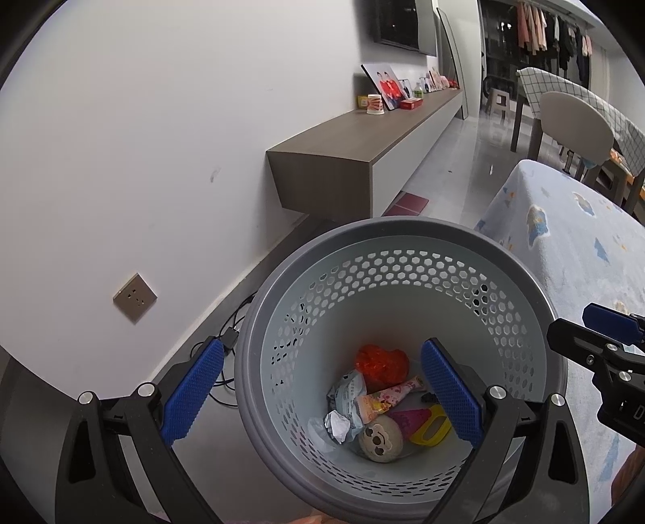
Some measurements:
[request] Estimate the true distance between the red crumpled bag at <381, 363> and point <192, 298>. No need to be exact. Use a full sentence.
[reply] A string stretched from the red crumpled bag at <381, 363> to point <192, 298> would measure 0.51 meters.
[request] What is the distance between the camera and the floating wood cabinet at <355, 161>? No need to be exact. Use a full sentence.
[reply] The floating wood cabinet at <355, 161> sits 0.52 meters from the camera.
[request] which is nearer, the grey perforated basket at <403, 225> or the red crumpled bag at <381, 363>
Use a full sentence.
[reply] Checking the grey perforated basket at <403, 225> against the red crumpled bag at <381, 363>, the one with less depth is the grey perforated basket.
[request] Estimate, in the real 3D scene, the distance from the wall socket at <134, 298> to the floating wood cabinet at <355, 161>. No need to be exact. Use a full sentence.
[reply] The vector from the wall socket at <134, 298> to the floating wood cabinet at <355, 161> has a length of 0.59 meters.
[request] Range to the pink printed wrapper at <387, 397>? No need to be exact. Use a full sentence.
[reply] The z-distance from the camera to the pink printed wrapper at <387, 397> is 0.31 meters.
[request] Depth-wise, the wall socket at <134, 298> or point <293, 86>: which comes first? Use a full sentence.
[reply] Between the wall socket at <134, 298> and point <293, 86>, the one that comes first in depth is the wall socket at <134, 298>.
[request] i need the depth for point <449, 308>
No need to be exact. Use a full sentence.
[reply] The distance between the lens and point <449, 308> is 0.27 meters.
[request] Can you tell how far point <377, 419> is from the camera? No need to be exact. Use a full sentence.
[reply] Measured from the camera, point <377, 419> is 0.29 meters away.
